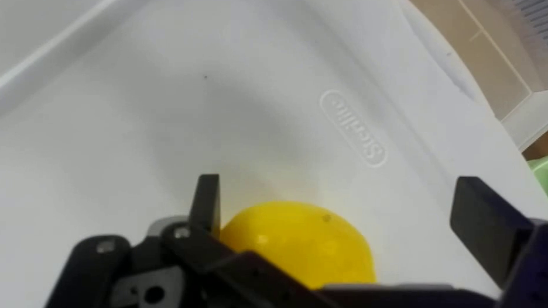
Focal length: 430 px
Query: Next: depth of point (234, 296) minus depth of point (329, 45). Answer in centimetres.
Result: -9.4
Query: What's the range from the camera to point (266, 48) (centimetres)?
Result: 18.0
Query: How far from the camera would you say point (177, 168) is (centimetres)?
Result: 17.6
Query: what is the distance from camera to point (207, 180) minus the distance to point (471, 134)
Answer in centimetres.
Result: -4.4
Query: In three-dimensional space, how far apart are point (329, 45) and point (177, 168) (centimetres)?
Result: 8.2
